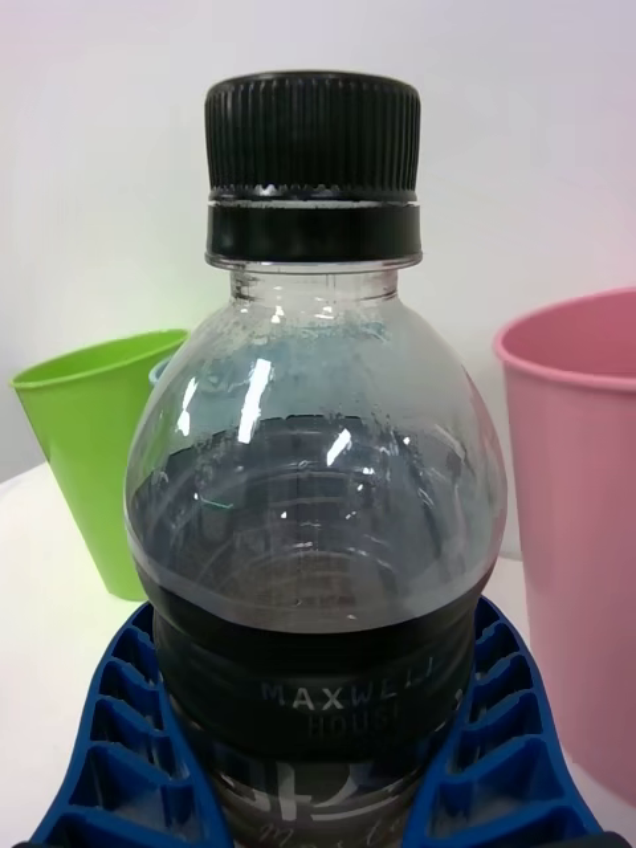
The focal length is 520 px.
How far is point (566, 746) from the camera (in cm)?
27.7
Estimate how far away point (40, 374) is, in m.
0.489
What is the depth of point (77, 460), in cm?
43.3
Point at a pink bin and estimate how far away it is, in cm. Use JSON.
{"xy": [578, 531], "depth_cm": 21.3}
